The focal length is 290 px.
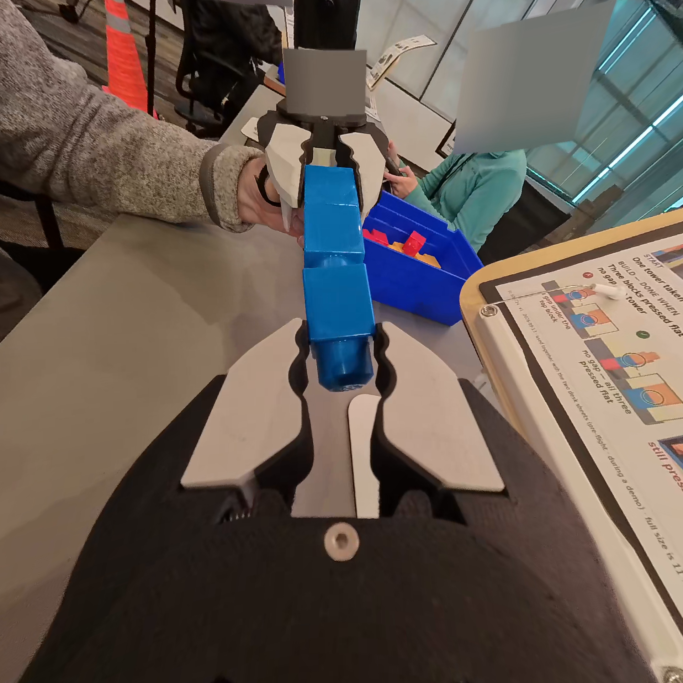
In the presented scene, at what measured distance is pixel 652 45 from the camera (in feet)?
12.117

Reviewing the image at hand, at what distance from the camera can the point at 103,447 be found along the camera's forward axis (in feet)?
0.689

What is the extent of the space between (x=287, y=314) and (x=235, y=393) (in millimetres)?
296

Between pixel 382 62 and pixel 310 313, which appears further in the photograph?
pixel 382 62

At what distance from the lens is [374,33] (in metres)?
3.697

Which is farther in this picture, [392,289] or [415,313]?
[415,313]

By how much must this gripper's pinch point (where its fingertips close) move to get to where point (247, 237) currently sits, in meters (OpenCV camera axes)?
(-0.144, -0.153, 0.296)

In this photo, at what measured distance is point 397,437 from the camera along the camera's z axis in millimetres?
74

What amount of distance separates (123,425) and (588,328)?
0.357m

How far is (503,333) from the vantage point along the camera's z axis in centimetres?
20.5

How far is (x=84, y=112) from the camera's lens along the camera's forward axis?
29.8 centimetres

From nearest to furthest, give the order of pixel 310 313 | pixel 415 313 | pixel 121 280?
pixel 310 313 → pixel 121 280 → pixel 415 313

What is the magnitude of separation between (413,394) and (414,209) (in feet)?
1.842

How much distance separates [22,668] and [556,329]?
370 millimetres

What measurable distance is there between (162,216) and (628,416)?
18.91 inches

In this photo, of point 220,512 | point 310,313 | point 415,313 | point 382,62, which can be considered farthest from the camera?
point 382,62

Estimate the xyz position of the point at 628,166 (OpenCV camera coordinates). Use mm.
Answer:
(4670, -2846, 4664)

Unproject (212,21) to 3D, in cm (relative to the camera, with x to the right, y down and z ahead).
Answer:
(-69.0, -171.7, 153.7)

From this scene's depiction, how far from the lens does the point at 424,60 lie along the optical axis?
3886 millimetres

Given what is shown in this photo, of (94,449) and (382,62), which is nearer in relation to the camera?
(94,449)

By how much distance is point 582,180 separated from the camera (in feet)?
16.263

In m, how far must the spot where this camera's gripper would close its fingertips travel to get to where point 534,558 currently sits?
0.110

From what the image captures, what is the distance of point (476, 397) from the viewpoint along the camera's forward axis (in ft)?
0.283

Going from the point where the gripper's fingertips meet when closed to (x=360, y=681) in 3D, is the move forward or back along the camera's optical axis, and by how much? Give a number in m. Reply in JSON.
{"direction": "back", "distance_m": 0.108}

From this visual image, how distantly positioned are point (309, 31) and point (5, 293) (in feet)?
1.113

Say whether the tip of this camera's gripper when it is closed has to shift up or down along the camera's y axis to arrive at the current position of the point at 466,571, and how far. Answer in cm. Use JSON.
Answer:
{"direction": "down", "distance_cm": 4.5}

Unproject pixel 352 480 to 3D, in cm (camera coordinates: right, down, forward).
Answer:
(1.1, 13.5, 27.9)
